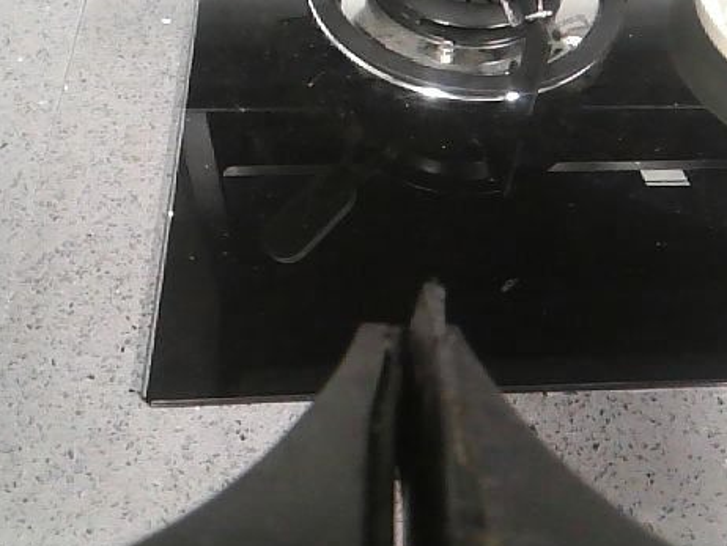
1. Give me the direct distance from the surface at <414, 340> to the surface at <617, 395>.
A. 21.8 cm
B. 36.7 cm
A
2. The surface at <74, 129> and the surface at <233, 361>: which is further from the camera?
A. the surface at <74, 129>
B. the surface at <233, 361>
A
3. Estimate how far from the lens the surface at <306, 291> is.
A. 48.6 cm
B. 33.0 cm
C. 22.4 cm
B
4. Determine whether the surface at <414, 340> or the surface at <92, 205> is closer to the camera.
A. the surface at <414, 340>
B. the surface at <92, 205>
A
5. Depth of the surface at <501, 274> from the viewer?
A. 18.2 cm
B. 33.6 cm
B
6. distance the surface at <306, 291> and the surface at <501, 274>
A. 8.5 cm
B. 12.7 cm
A
